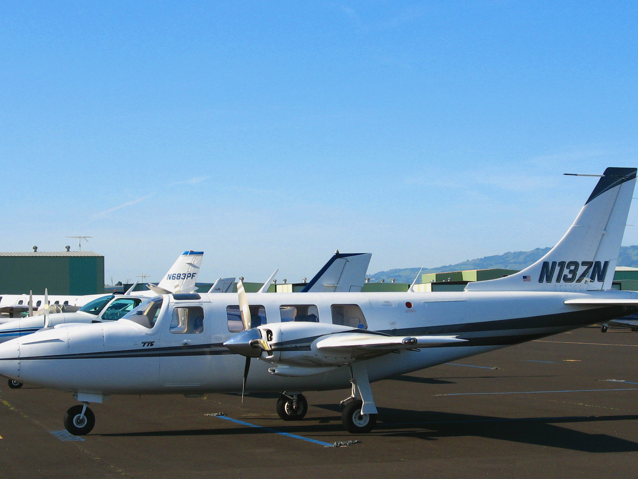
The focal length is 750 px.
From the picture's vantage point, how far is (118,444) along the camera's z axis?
12.3m

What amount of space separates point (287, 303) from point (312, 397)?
5.45 metres

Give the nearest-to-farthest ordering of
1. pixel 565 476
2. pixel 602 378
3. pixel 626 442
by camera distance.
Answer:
pixel 565 476
pixel 626 442
pixel 602 378

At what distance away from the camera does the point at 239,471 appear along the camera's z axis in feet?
33.5

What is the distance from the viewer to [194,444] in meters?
12.3

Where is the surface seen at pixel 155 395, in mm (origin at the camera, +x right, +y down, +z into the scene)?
(-3793, 3637, 17418)

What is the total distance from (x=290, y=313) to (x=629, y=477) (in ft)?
23.5

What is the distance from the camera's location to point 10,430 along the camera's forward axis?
13.7 metres

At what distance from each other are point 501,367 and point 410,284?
7883 mm

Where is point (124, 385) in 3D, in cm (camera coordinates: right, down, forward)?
(-352, 265, 1359)

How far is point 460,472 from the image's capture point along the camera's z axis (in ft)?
33.2

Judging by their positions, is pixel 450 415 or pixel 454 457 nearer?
pixel 454 457

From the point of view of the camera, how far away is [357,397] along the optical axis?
45.9ft

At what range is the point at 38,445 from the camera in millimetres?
12163

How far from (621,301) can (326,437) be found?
7.23m

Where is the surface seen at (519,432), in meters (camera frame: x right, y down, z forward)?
(3.69, 3.54, 13.54)

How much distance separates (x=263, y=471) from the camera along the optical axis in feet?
33.5

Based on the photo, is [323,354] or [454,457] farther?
[323,354]

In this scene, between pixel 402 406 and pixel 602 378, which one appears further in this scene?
pixel 602 378

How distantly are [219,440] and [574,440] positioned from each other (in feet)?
20.0

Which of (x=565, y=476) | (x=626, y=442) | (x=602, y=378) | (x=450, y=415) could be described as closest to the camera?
(x=565, y=476)

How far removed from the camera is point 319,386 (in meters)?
14.5

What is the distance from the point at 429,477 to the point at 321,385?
4806 mm
